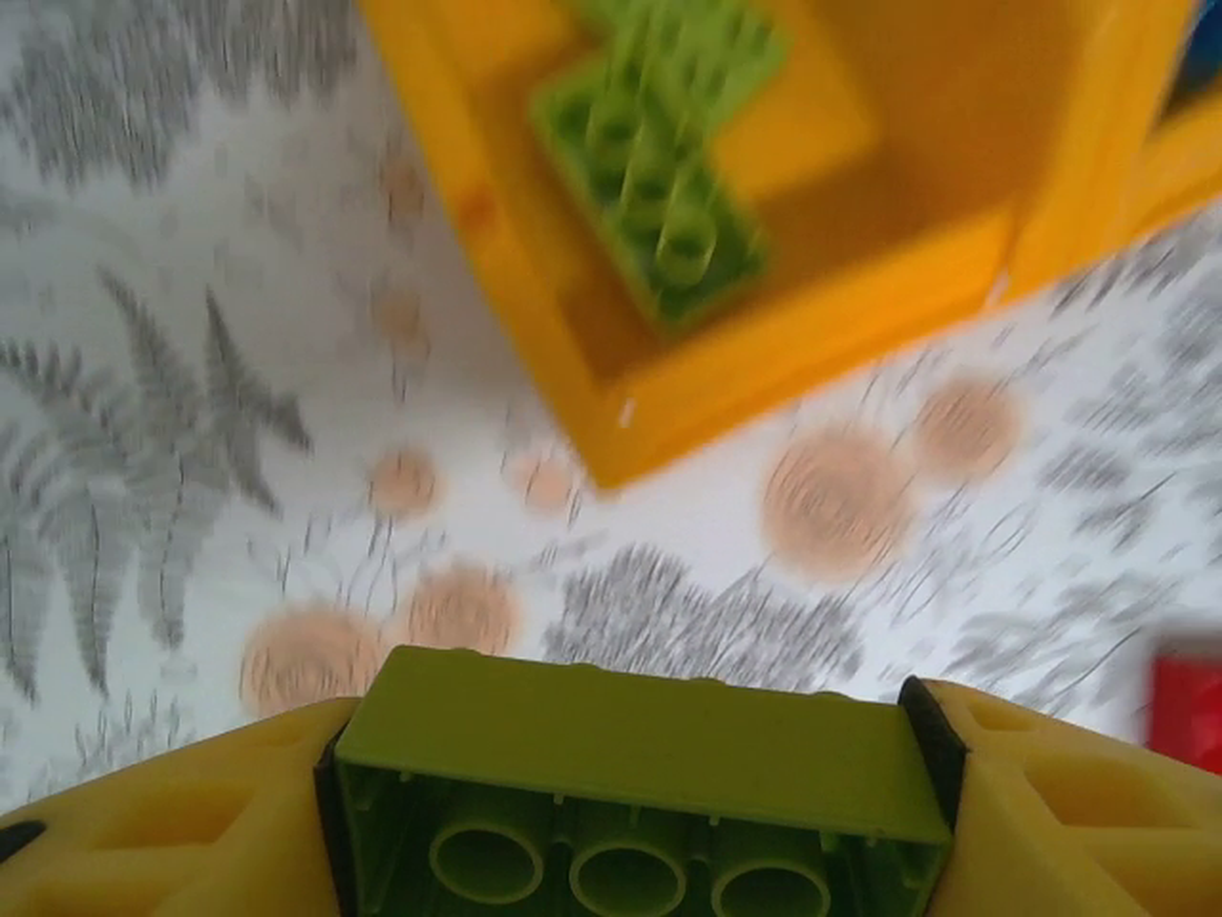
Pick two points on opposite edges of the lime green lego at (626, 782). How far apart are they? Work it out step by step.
Real size ≈ 6.2 cm
Opposite edges: (340, 782), (928, 782)
Apparent size = 928 - 340 = 588 px
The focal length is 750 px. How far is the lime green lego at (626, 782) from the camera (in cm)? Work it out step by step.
Distance from the camera = focal length * real size / apparent size = 750 * 6.2 / 588 = 7.9 cm
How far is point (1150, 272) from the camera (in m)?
0.204
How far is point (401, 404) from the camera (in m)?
0.198
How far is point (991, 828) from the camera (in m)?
0.068
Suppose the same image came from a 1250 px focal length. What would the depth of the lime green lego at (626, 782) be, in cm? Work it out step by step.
Distance from the camera = focal length * real size / apparent size = 1250 * 6.2 / 588 = 13.2 cm
